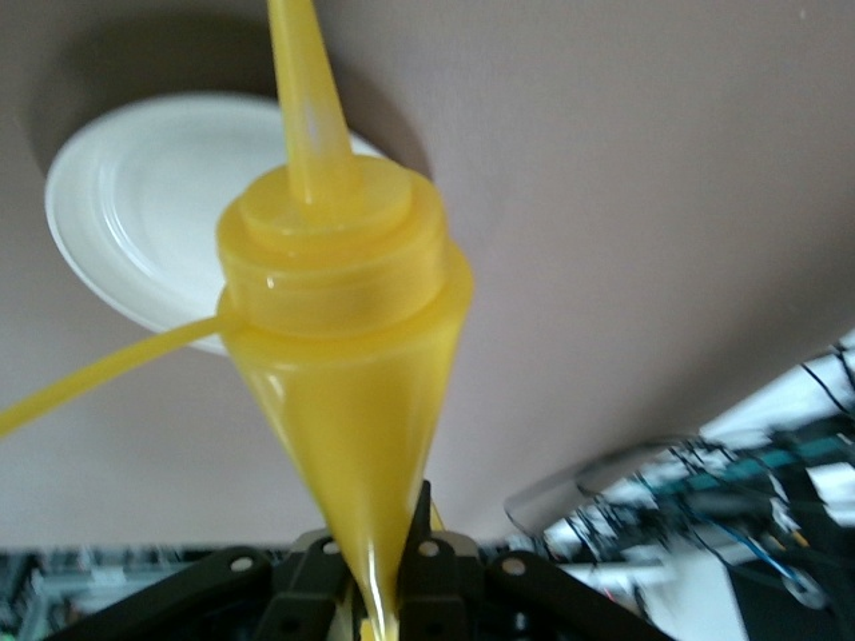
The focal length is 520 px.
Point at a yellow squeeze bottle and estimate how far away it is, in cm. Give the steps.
Position in the image: (349, 290)
Opposite edges: (223, 292), (456, 343)
Size in the image = √((456 − 223)² + (343 − 292)²) = 239 px
Real size ≈ 4.6 cm
Depth = focal length × real size / size in the image = 520 × 4.6 / 239 = 10.0 cm
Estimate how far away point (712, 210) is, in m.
0.293
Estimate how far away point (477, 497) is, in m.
0.725
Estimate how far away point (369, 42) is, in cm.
20.7
